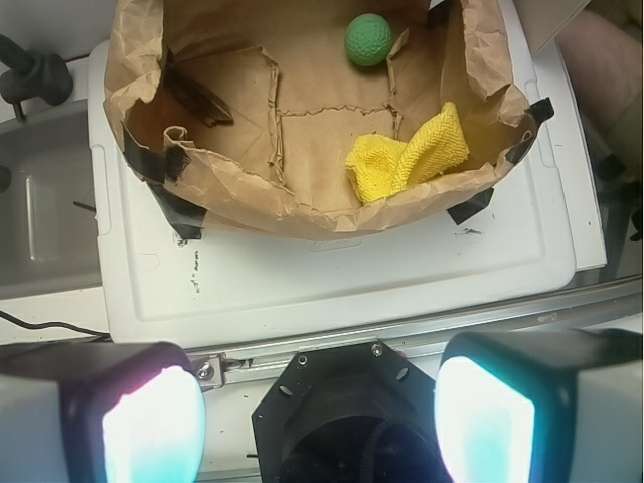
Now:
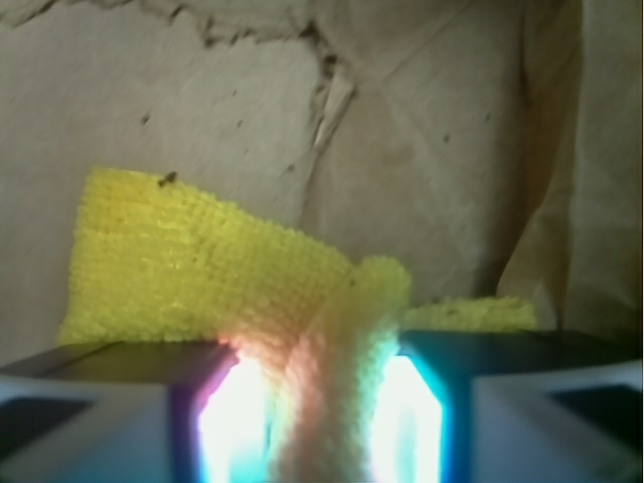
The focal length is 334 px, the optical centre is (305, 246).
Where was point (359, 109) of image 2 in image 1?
[405, 121]
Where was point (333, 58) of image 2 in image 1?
[396, 111]
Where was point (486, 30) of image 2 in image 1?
[435, 95]
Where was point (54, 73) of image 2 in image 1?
[330, 124]
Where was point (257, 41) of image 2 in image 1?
[377, 110]
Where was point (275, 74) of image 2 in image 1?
[382, 117]
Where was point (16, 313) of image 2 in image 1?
[325, 182]
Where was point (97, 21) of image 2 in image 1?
[338, 111]
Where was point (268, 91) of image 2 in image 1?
[381, 121]
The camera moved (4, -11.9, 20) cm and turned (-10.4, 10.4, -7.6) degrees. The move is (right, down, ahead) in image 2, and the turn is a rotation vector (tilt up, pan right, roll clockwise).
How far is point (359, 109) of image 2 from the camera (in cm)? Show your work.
In image 1: (405, 121)
Lens distortion: small
With the camera's turn undone = (405, 121) rotated by (10.4, -10.4, 7.6) degrees = (367, 65)
Disparity in y = 65 − 109 = -44 px
Pixels from centre = 65 − 246 = -181 px
Depth = (focal length × move down − pixels from centre × move ahead) / disparity = (334 × (-11.9) − (-181) × 20) / (-44) = (-3974.6 − (-3620)) / (-44) = -354.6 / (-44) = 8.1 cm
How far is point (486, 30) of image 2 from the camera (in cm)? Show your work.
In image 1: (435, 95)
Lens distortion: too large to triangulate
Depth ≈ 7.2 cm
